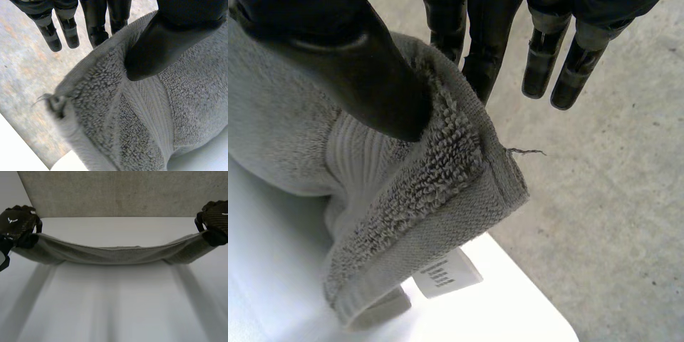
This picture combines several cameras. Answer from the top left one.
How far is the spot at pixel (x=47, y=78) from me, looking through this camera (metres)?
Close to 0.622 metres.

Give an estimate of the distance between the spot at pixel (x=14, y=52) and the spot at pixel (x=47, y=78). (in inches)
I'd say 6.5 inches.

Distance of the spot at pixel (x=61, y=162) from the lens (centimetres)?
The camera is 60.4 centimetres from the spot at pixel (x=61, y=162).

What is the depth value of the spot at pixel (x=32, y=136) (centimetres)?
The depth is 60.9 centimetres.

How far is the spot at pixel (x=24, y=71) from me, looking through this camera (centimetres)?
59.2 centimetres from the camera.

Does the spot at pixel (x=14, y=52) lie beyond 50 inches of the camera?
no

